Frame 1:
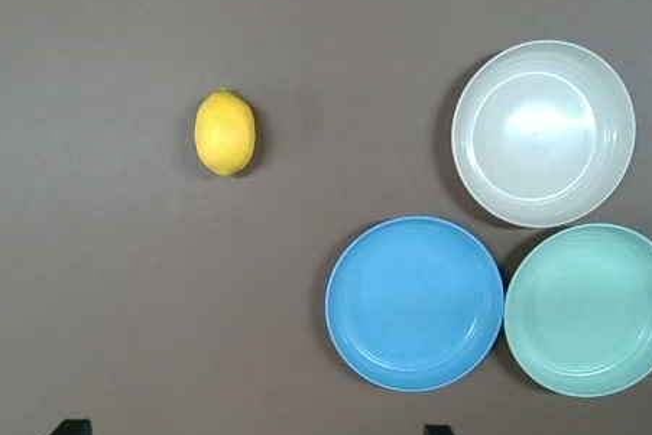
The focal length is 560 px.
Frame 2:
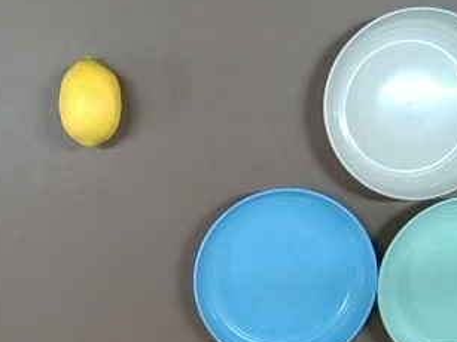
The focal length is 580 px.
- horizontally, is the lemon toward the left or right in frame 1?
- left
